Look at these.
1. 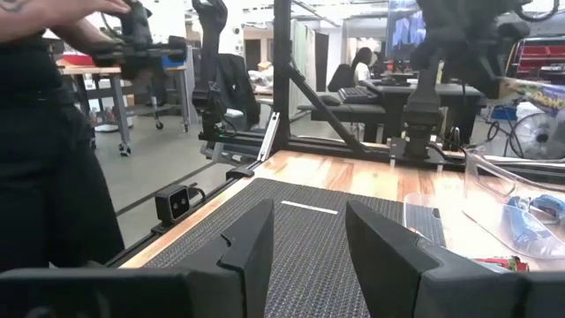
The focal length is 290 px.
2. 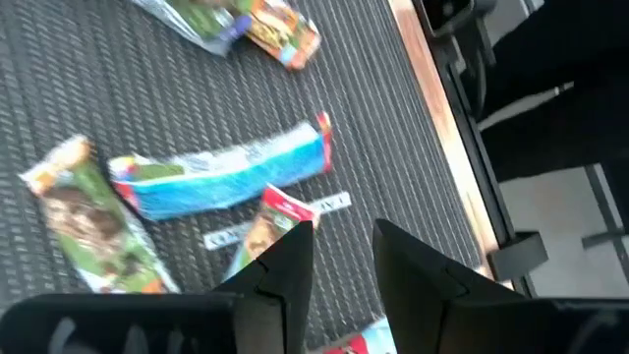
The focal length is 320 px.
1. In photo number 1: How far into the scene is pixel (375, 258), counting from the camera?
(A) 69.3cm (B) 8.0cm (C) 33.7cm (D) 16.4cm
(B)
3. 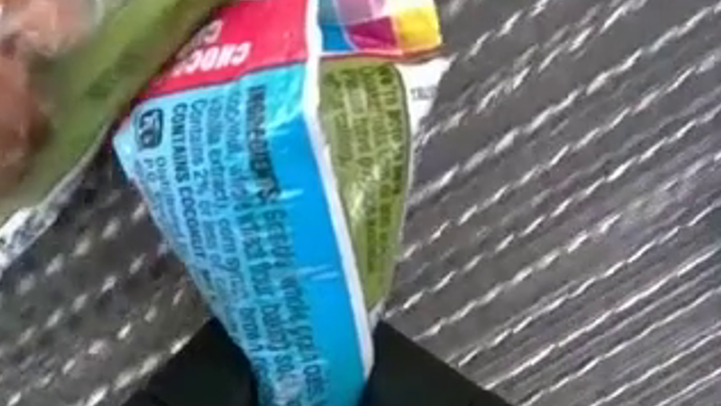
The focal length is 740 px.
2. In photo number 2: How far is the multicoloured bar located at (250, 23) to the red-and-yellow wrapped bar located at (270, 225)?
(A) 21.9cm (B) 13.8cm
(B)
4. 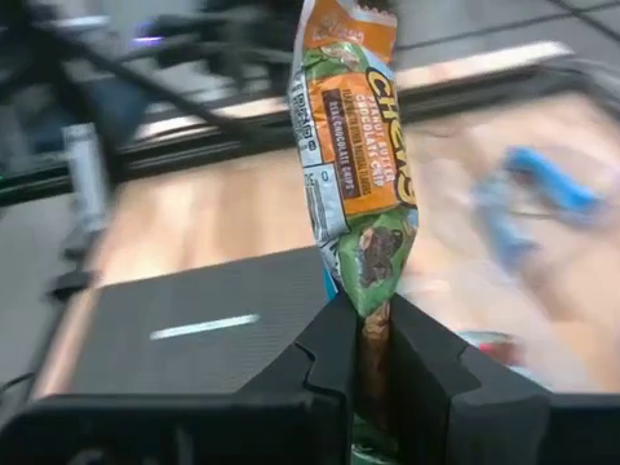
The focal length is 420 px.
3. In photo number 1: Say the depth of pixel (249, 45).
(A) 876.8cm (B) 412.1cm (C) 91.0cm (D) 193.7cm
(B)
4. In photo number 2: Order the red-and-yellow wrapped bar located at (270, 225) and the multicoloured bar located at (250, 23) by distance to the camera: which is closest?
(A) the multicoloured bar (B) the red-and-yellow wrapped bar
(B)
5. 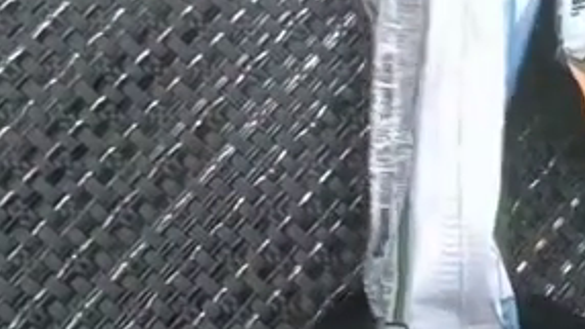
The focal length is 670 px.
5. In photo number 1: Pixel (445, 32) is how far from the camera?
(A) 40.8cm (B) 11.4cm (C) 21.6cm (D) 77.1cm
(A)
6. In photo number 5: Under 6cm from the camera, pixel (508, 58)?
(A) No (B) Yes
(A)
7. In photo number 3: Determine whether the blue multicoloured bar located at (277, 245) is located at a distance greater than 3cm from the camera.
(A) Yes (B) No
(A)
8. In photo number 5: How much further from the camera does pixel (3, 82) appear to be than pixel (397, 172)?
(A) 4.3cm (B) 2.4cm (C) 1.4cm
(B)
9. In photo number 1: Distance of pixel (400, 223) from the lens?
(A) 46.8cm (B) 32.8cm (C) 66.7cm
(A)
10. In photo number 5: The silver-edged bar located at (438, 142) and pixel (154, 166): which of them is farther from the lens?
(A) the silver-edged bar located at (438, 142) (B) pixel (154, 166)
(B)
